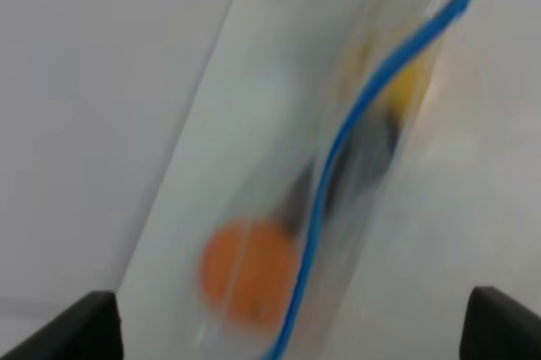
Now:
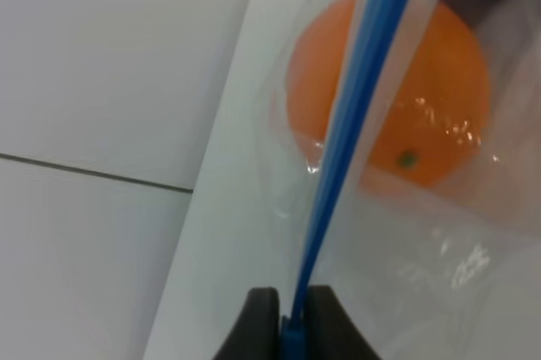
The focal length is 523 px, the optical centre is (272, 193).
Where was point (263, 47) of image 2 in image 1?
[203, 167]
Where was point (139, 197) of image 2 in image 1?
[82, 269]
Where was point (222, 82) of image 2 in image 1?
[160, 181]
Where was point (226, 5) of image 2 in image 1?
[170, 125]
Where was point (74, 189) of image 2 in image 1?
[30, 261]
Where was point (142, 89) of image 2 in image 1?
[98, 183]
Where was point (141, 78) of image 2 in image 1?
[98, 175]
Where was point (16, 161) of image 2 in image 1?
out of view
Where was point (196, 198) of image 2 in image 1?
[134, 272]
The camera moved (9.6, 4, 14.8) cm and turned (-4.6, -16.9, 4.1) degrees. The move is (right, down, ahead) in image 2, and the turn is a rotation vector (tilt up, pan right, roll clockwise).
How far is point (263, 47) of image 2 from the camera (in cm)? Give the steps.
Same point in image 1: (203, 167)
Lens distortion: small
Without the rotation = (203, 167) rotated by (4.6, 16.9, -4.1) degrees = (355, 124)
Parallax in x = 355 - 263 = 92 px
Pixels from centre = 355 - 272 = 83 px
Depth = (focal length * move right - pixels from centre * move ahead) / parallax = (523 * 9.6 - 83 * 14.8) / 92 = (5020.8 - 1228.4) / 92 = 3792.4 / 92 = 41.2 cm
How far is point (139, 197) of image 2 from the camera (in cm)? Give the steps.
Same point in image 1: (82, 269)
Lens distortion: small
Without the rotation = (82, 269) rotated by (4.6, 16.9, -4.1) degrees = (249, 230)
Parallax in x = 249 - 139 = 110 px
Pixels from centre = 249 - 272 = -23 px
Depth = (focal length * move right - pixels from centre * move ahead) / parallax = (523 * 9.6 - (-23) * 14.8) / 110 = (5020.8 - (-340.4)) / 110 = 5361.2 / 110 = 48.7 cm
